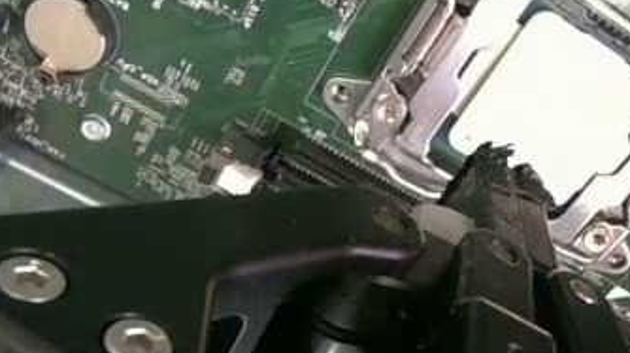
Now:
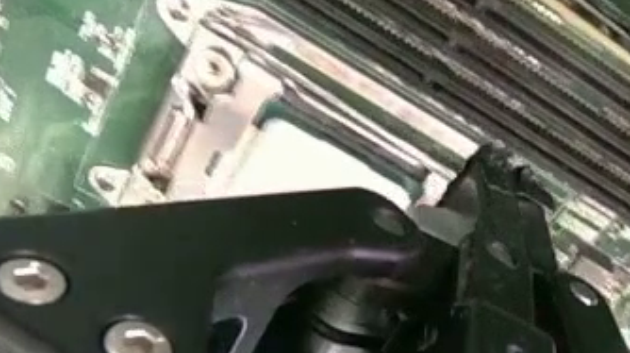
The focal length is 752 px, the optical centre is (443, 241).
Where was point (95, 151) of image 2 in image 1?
[336, 62]
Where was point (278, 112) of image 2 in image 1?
[545, 6]
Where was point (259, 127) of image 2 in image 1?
[523, 23]
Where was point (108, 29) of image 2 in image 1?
out of view
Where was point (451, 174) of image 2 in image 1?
out of view
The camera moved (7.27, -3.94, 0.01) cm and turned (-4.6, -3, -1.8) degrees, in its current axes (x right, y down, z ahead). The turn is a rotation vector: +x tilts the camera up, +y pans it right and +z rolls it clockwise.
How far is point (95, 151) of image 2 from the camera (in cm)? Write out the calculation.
Same point in image 1: (336, 62)
Lens distortion: small
Without the rotation = (336, 62) rotated by (4.6, 3, 1.8) degrees = (381, -5)
Disparity in x = 381 − 95 = 286 px
Pixels from centre = 381 − 443 = -62 px
Depth = (focal length × move right − pixels from centre × move ahead) / disparity = (752 × 7.27 − (-62) × 0.01) / 286 = (5467.04 − (-0.62)) / 286 = 5467.66 / 286 = 19.1 cm
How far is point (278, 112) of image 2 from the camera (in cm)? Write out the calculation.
Same point in image 1: (545, 6)
Lens distortion: small
Without the rotation = (545, 6) rotated by (4.6, 3, 1.8) degrees = (598, -60)
Disparity in x = 598 − 278 = 320 px
Pixels from centre = 598 − 443 = 155 px
Depth = (focal length × move right − pixels from centre × move ahead) / disparity = (752 × 7.27 − 155 × 0.01) / 320 = (5467.04 − 1.55) / 320 = 5465.49 / 320 = 17.1 cm
